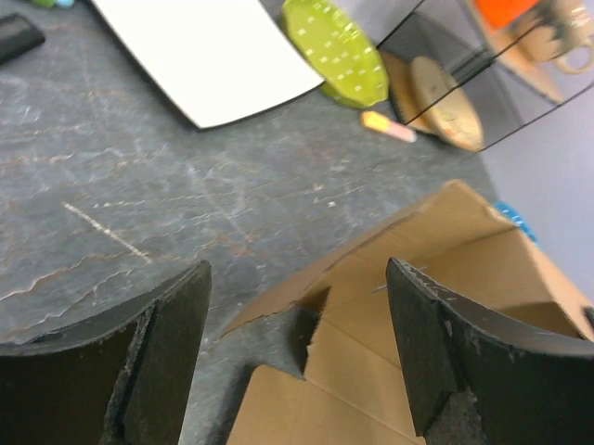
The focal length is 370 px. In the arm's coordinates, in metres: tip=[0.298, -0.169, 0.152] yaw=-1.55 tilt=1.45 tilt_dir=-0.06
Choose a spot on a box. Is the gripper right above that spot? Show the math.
Box: pixel (349, 400)
Where the gripper would land: (176, 338)
Gap right in the picture ≈ 0.157 m
Gap up in the picture ≈ -0.030 m
Picture right, in the arm's axes = (cos(yaw), sin(yaw)) = (cos(-1.55), sin(-1.55)) = (0.021, -1.000)
Picture up, in the arm's axes = (-sin(yaw), cos(yaw)) = (1.000, 0.021)
Move = gap right × picture right + gap up × picture up = 0.157 × (0.021, -1.000) + (-0.030) × (1.000, 0.021) = (-0.027, -0.158) m
Goal = tip + move = (0.298, -0.169) + (-0.027, -0.158) = (0.271, -0.327) m
Distance to move = √((-0.027)² + (-0.158)²) = 0.160 m
Lined up (within 0.02 m)? 0.160 ≥ 0.02, so no
